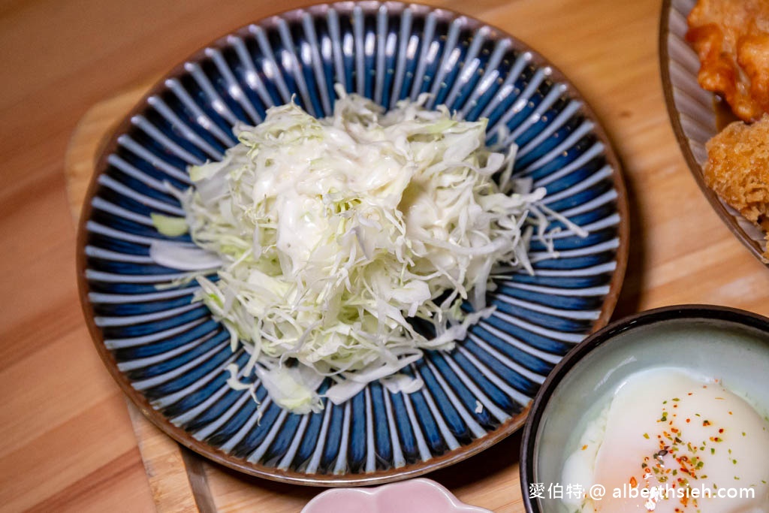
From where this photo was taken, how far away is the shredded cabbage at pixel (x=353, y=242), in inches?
13.7 in

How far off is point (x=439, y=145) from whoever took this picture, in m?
0.370 m

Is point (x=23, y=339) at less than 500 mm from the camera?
yes

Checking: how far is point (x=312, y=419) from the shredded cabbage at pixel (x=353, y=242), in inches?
2.4 in

